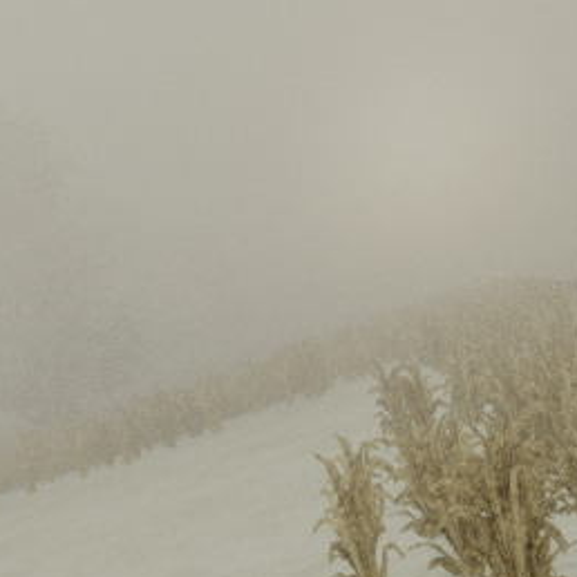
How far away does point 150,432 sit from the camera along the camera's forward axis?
23.3 metres

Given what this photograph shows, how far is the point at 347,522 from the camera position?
7292 millimetres

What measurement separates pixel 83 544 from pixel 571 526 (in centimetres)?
940

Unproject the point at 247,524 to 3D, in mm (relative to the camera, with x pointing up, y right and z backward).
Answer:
(-4292, -768, -12411)

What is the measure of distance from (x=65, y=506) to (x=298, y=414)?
7.98m

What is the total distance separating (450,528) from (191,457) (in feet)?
45.4

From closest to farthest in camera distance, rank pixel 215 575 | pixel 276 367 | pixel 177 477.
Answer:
pixel 215 575 → pixel 177 477 → pixel 276 367

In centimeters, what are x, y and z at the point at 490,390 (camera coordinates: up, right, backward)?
(-182, 334, -1254)

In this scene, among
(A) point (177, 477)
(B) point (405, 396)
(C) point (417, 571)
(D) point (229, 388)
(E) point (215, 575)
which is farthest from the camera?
(D) point (229, 388)

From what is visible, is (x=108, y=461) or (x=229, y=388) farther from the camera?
(x=229, y=388)

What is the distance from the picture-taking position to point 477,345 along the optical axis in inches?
627

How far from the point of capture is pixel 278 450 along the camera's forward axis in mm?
18186

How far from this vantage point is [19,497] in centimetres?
2147

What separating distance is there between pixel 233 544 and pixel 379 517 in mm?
3045

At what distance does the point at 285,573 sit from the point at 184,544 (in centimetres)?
315

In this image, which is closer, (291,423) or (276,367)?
(291,423)

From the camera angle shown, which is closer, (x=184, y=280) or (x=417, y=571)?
(x=417, y=571)
